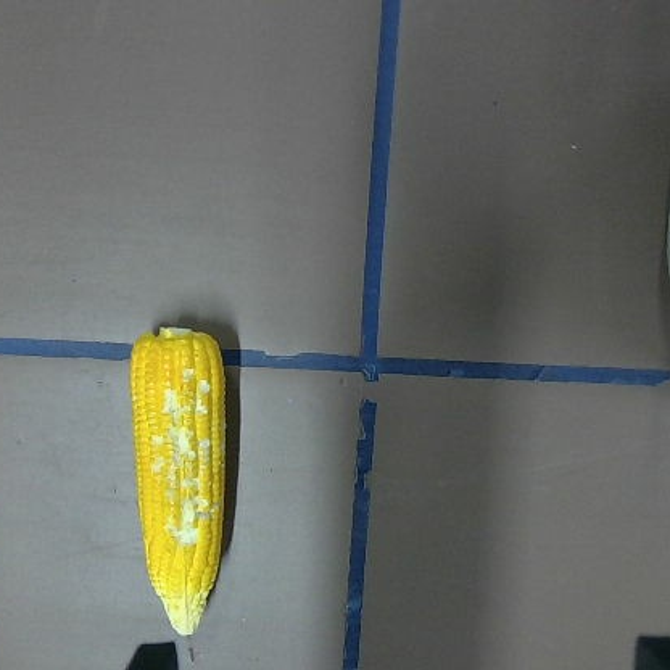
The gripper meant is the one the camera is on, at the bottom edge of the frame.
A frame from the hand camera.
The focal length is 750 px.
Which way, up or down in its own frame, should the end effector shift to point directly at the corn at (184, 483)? Down
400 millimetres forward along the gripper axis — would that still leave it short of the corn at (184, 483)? Nope
